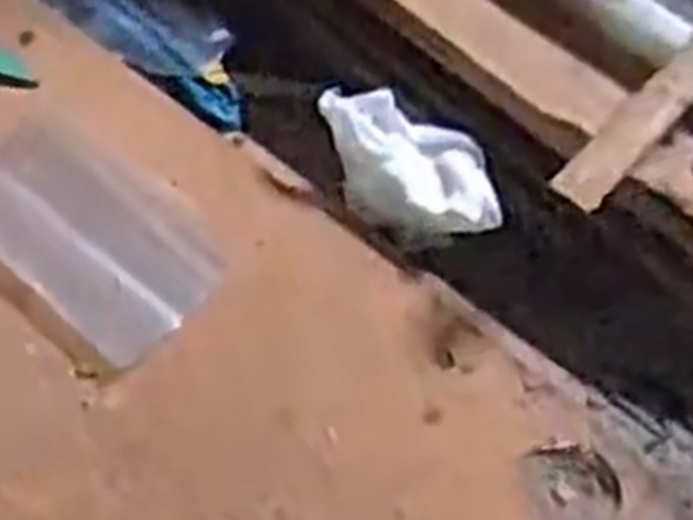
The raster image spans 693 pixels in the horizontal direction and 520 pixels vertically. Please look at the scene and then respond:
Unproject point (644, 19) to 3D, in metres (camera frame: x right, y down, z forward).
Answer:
(0.114, -0.094, 0.559)

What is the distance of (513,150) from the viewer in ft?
1.85

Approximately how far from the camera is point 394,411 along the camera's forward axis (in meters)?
0.51

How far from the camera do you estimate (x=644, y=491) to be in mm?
506

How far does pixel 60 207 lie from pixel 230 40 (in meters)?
0.12

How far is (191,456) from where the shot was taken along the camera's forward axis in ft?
1.62

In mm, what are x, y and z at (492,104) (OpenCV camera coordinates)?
(57, -63, 566)

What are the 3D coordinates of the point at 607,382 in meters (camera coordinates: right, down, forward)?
(0.100, 0.048, 0.563)

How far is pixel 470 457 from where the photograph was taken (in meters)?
0.50

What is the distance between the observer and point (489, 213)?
56.0cm

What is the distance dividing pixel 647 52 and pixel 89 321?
9.47 inches

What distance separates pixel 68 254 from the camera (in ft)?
1.71

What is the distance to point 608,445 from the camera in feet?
1.69

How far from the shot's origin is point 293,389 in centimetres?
50.8
